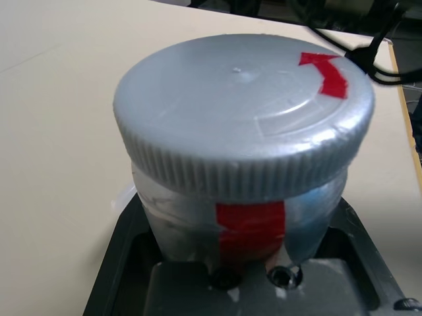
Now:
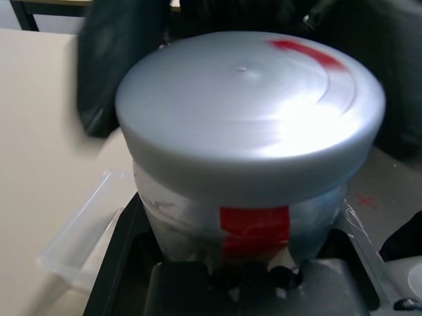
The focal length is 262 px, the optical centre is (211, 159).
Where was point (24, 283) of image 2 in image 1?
[94, 231]
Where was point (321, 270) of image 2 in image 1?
on the gripper
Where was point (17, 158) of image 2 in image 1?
[93, 119]
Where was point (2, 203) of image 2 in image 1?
[80, 157]
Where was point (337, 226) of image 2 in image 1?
on the gripper
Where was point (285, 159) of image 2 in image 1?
moved
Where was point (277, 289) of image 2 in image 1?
on the gripper
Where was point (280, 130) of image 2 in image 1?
moved
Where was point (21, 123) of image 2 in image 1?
[98, 87]
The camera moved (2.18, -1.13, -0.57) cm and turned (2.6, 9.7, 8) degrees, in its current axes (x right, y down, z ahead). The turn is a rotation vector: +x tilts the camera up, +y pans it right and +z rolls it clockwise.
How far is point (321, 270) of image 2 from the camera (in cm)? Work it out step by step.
In image 1: it moves with the camera, so can't triangulate
Estimated depth ≈ 6.2 cm
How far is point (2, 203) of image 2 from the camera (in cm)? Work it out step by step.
In image 1: (80, 157)
Lens distortion: small
With the camera's turn undone = (80, 157) rotated by (-2.6, -9.7, -8) degrees = (21, 193)
Disparity in x = 21 - 2 = 19 px
Pixels from centre = 21 - 211 = -190 px
Depth = (focal length * move right - pixels from centre * move ahead) / disparity = (262 * 2.18 - (-190) * (-0.57)) / 19 = (571.16 - 108.3) / 19 = 462.86 / 19 = 24.4 cm
